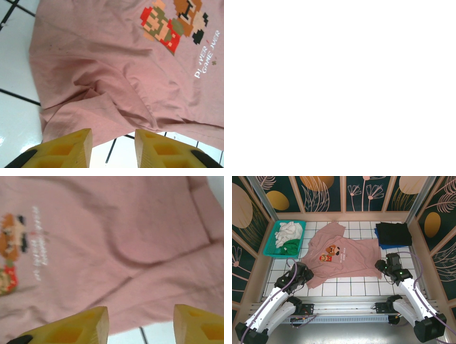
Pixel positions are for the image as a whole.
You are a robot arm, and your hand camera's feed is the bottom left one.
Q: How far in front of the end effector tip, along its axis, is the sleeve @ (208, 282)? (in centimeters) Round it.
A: about 9 centimeters
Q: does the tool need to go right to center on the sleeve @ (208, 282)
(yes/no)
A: yes
